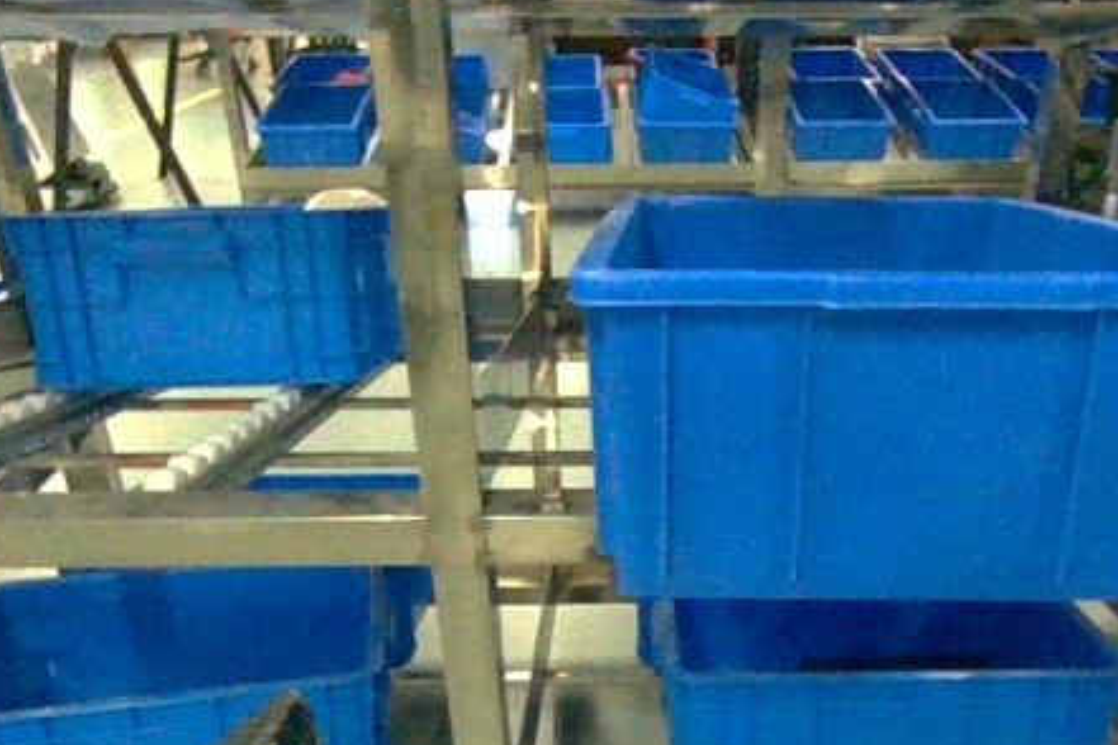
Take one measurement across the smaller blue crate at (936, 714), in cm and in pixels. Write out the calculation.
Actual size ≈ 40.7 cm
Edges: (670, 714), (1114, 714)
Size in the image = 1114 - 670 = 444 px
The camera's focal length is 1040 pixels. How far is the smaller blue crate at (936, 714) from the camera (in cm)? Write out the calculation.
Depth = focal length · actual size / size in the image = 1040 · 40.7 / 444 = 95.3 cm
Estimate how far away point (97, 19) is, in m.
0.99
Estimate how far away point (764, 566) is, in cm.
53.0
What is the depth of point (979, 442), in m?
0.50
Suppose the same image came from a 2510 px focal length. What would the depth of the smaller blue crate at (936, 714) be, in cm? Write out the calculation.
Depth = focal length · actual size / size in the image = 2510 · 40.7 / 444 = 230.1 cm
